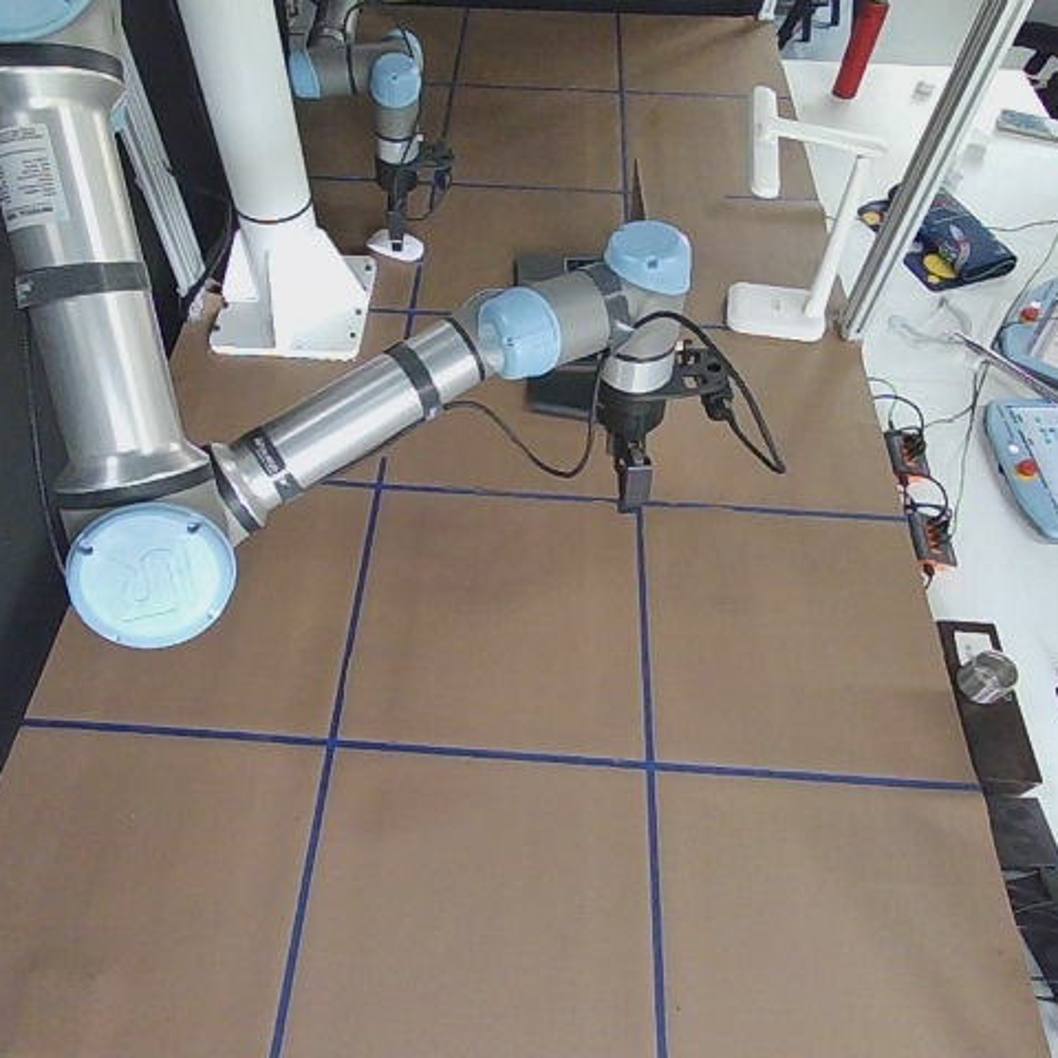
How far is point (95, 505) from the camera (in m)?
0.59
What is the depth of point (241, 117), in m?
1.14
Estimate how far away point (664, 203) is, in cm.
168.6
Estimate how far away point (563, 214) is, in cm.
164.9
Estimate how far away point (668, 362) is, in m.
0.79
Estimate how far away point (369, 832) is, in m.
0.96
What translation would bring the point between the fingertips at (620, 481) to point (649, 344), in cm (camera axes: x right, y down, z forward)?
-0.7, -11.8, -20.6
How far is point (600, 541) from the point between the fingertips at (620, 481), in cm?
24.5
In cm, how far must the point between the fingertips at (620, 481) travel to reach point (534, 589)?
25.3
